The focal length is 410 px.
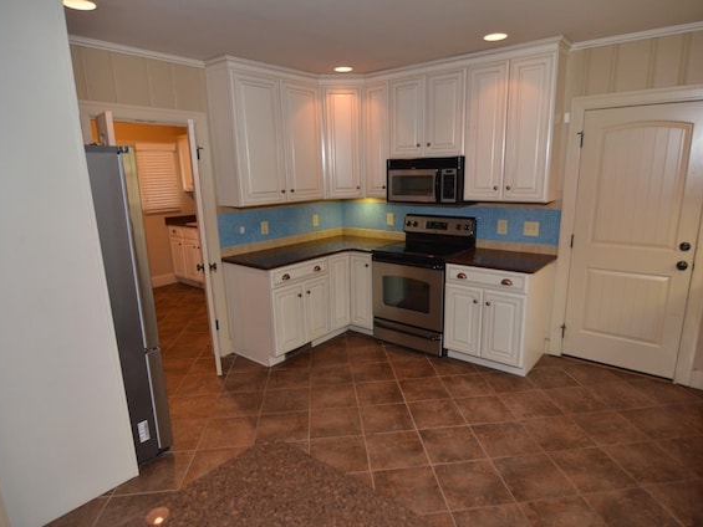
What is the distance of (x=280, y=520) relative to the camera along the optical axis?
3.96 feet

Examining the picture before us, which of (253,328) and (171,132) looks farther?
(171,132)

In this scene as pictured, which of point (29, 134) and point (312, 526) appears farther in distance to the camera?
point (29, 134)

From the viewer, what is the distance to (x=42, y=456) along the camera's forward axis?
6.48 ft

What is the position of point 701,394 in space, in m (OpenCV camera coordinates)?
(2.51, 0.94, 2.88)

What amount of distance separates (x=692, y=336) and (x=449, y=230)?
78.7 inches

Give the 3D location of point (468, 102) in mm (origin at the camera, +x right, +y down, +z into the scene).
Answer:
(953, -1310, 3335)

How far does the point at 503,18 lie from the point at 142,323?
8.99 feet

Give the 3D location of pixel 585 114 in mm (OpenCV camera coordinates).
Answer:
(1784, -1133, 3095)

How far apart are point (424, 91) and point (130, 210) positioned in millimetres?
2540

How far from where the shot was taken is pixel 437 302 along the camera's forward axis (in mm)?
3465

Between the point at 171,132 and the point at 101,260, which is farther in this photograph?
the point at 171,132

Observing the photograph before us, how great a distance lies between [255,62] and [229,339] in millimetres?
2377

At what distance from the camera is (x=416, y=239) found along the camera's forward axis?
4.13 m

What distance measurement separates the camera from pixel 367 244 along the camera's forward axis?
13.7 ft

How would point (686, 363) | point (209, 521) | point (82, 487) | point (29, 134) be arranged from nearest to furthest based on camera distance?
point (209, 521) → point (29, 134) → point (82, 487) → point (686, 363)

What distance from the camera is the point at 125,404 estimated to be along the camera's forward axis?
7.26ft

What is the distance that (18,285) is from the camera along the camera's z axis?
1.81m

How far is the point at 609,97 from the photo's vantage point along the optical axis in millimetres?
2962

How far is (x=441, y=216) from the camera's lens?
3.95 m

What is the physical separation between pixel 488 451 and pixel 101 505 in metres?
2.07

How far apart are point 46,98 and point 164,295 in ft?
14.3

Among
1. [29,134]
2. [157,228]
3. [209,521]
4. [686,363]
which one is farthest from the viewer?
[157,228]
